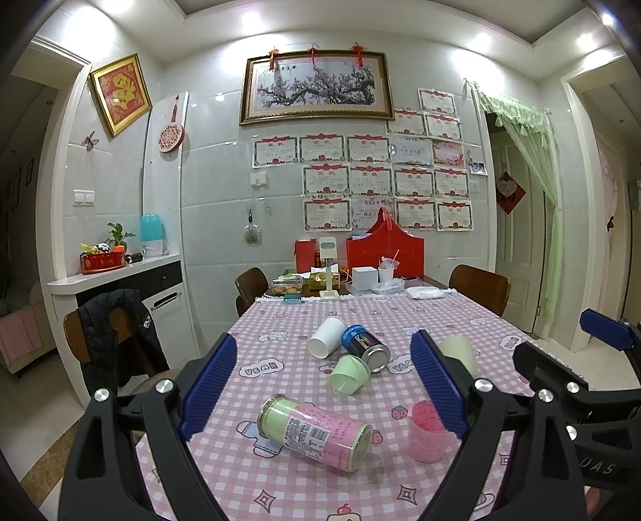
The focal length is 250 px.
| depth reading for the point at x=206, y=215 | 5 feet |
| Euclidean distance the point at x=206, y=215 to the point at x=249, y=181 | 1 foot |
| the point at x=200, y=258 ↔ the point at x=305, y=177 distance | 3 feet |
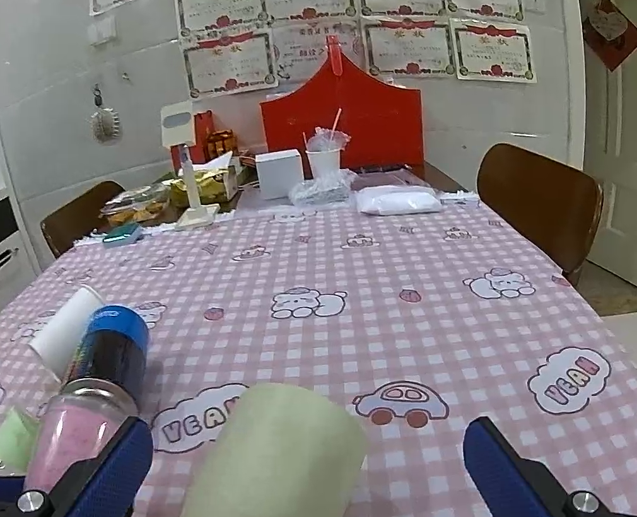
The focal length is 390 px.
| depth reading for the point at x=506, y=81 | 3 feet |
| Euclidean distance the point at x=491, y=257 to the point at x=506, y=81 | 3 feet |
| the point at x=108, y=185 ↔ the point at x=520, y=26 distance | 4 feet |
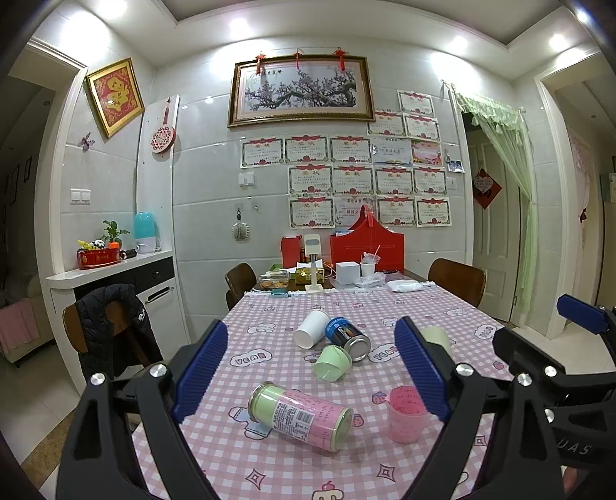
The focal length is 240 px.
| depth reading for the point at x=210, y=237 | 5 feet |
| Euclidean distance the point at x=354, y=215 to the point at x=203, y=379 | 5 feet |
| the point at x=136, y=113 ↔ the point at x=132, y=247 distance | 3 feet |
